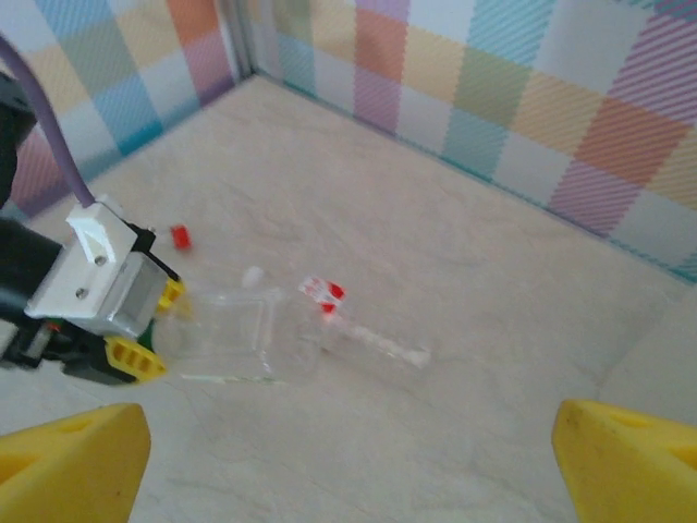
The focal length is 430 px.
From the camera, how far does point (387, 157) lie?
2.160ft

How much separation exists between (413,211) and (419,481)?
33.8 centimetres

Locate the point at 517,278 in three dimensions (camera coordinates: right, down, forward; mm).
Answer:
(216, 19, 528)

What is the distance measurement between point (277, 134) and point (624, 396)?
0.579 metres

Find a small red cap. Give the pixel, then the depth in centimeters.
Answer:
(179, 233), 53.8 centimeters

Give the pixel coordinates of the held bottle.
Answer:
(230, 331)

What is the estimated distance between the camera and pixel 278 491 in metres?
0.399

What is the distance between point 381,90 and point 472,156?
174 mm

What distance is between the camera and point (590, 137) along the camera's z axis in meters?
0.508

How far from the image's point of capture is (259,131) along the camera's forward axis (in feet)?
2.298

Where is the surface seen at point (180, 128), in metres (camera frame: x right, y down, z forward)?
(-0.272, -0.225, 0.709)

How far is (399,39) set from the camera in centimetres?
58.7

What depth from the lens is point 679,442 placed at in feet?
0.229

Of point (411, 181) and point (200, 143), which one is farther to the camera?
point (200, 143)

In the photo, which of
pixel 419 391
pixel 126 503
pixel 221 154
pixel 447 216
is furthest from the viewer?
pixel 221 154

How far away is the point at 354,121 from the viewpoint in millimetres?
742

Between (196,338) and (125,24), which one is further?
(125,24)

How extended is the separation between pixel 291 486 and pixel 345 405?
9.1 centimetres

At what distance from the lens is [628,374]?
0.381 m
